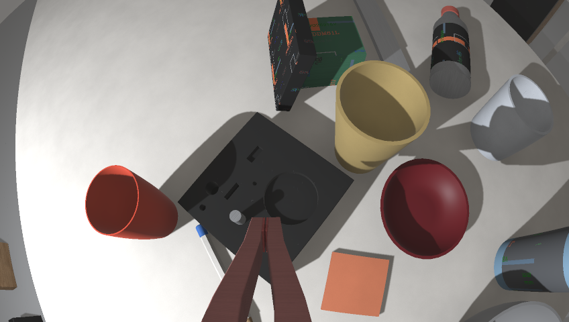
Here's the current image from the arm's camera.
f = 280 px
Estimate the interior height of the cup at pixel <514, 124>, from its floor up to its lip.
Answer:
8.0cm
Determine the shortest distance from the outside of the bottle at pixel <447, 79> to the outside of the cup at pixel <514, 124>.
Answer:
2.6cm
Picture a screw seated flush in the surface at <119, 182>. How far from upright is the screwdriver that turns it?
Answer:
88 deg
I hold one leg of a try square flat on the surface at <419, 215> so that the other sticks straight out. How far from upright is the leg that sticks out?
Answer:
0 deg
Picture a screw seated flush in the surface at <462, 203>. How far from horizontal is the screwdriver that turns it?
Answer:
26 deg
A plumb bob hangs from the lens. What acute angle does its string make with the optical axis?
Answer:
20 deg
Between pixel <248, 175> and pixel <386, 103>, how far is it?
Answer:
14.5cm
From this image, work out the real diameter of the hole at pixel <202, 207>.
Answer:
0.6cm
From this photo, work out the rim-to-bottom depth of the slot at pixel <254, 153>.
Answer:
0.4cm
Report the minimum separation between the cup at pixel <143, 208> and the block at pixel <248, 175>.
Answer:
1.1cm
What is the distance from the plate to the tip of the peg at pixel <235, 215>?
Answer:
2.1cm
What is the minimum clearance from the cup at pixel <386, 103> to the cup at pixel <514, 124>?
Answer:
11.6cm
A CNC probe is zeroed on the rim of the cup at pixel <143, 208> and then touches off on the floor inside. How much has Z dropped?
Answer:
8.3cm
